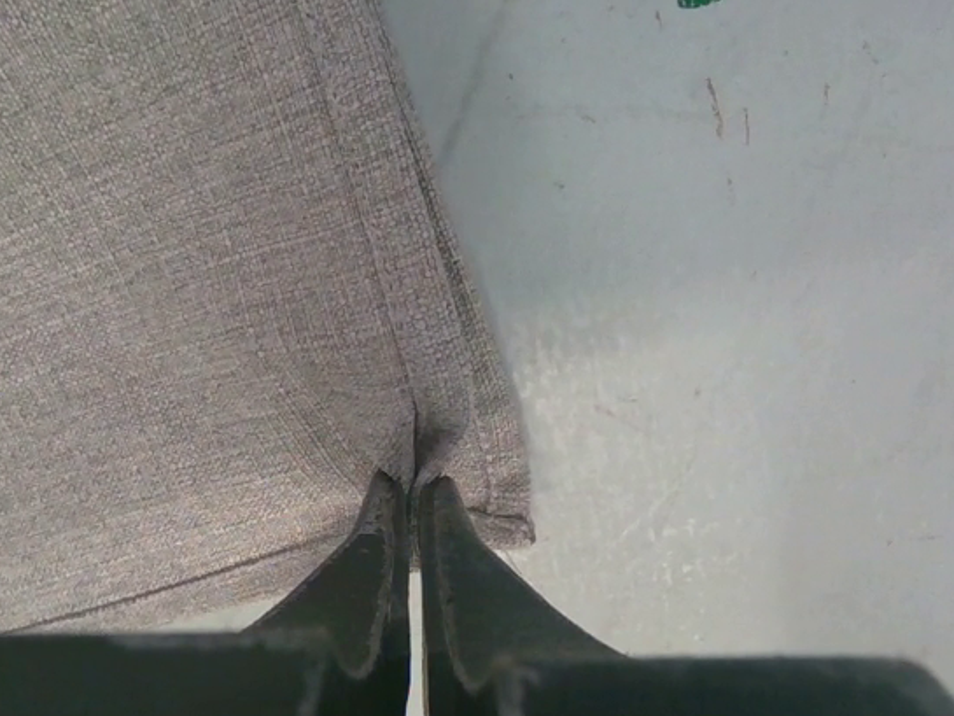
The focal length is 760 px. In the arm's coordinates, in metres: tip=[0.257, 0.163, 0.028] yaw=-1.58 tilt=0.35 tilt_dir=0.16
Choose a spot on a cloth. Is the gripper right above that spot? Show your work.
Cloth: pixel (27, 282)
Going straight down, the gripper lands at: (420, 453)
Error right in the picture ≈ -0.076 m
Error up in the picture ≈ 0.037 m
Picture right, in the arm's axes = (cos(yaw), sin(yaw)) = (cos(-1.58), sin(-1.58)) = (-0.009, -1.000)
Picture up, in the arm's axes = (-sin(yaw), cos(yaw)) = (1.000, -0.009)
Move = error right × picture right + error up × picture up = -0.076 × (-0.009, -1.000) + 0.037 × (1.000, -0.009) = (0.038, 0.076) m
Goal = tip + move = (0.257, 0.163) + (0.038, 0.076) = (0.295, 0.239) m
Length of the move = √(0.038² + 0.076²) = 0.085 m
Lined up (within 0.02 m)? 0.085 ≥ 0.02, so no
